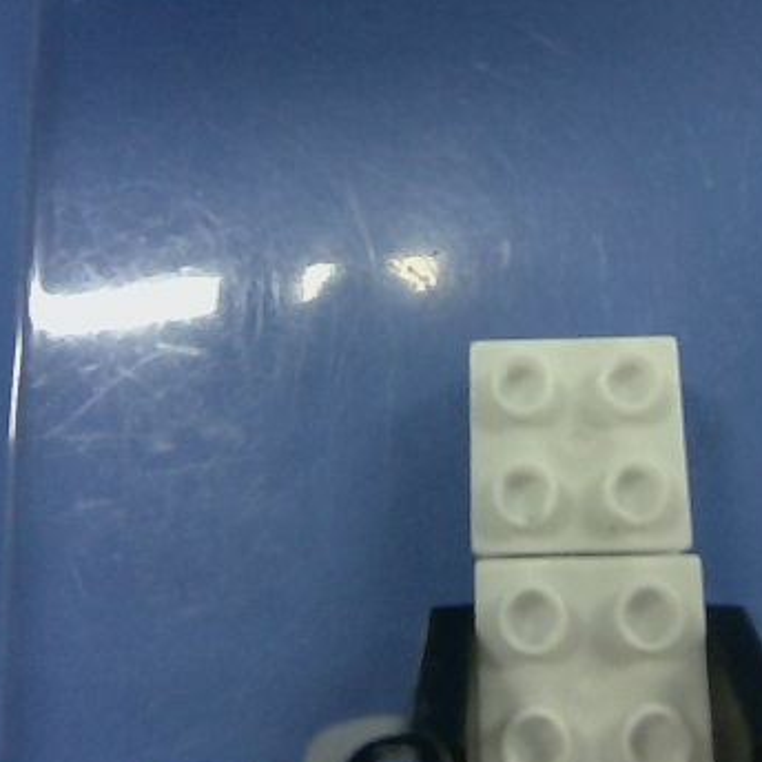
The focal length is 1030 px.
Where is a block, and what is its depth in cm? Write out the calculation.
Position in the image: (579, 426)
Edge pixels: (576, 339), (582, 551)
Size in the image = sqrt((582 - 576)**2 + (551 - 339)**2) = 212 px
Physical size ~ 3.2 cm
Depth = focal length * physical size / size in the image = 1030 * 3.2 / 212 = 15.5 cm
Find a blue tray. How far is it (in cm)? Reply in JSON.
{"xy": [233, 89], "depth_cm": 19.8}
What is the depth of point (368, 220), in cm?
18.9
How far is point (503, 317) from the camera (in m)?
0.182
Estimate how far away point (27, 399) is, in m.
0.178
